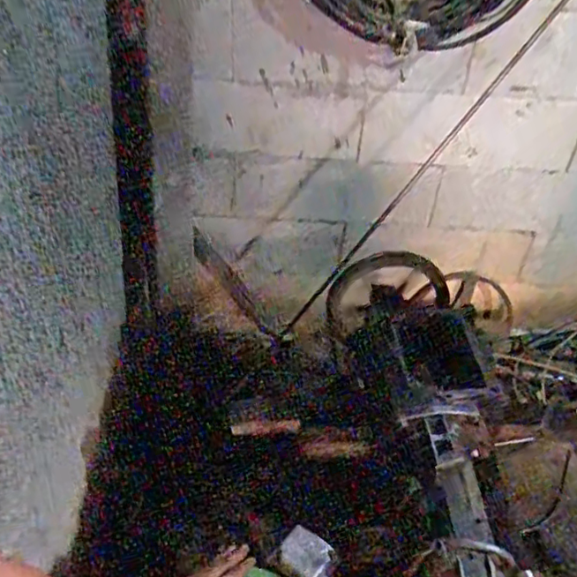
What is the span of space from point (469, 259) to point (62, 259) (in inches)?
48.97

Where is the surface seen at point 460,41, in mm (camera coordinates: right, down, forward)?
(371, -524, 1313)

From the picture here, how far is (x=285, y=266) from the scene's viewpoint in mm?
1820

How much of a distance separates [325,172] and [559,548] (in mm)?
1186

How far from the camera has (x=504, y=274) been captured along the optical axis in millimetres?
1807

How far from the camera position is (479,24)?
1280 millimetres

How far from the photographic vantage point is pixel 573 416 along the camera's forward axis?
1.792m

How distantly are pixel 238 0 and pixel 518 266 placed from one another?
3.691 ft

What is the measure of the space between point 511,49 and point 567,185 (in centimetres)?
48.5

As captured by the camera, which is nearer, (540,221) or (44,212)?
(44,212)

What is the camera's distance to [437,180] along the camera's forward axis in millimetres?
1606

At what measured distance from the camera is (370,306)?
105.3 centimetres

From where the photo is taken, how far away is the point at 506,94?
4.877 feet

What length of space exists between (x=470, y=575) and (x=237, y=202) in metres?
1.250

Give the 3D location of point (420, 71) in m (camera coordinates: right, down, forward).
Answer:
(0.298, -0.481, 1.364)

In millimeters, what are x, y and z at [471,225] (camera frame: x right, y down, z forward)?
(539, -179, 1721)

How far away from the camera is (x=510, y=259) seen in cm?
178.1

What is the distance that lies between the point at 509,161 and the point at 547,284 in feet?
1.458

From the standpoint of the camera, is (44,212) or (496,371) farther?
(496,371)

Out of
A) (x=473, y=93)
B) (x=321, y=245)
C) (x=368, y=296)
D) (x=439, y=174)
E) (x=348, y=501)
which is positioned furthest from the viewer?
(x=321, y=245)

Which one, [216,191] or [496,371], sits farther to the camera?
[496,371]

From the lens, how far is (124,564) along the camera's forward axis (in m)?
1.049

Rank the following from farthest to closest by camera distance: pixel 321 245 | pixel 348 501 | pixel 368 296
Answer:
pixel 321 245, pixel 368 296, pixel 348 501
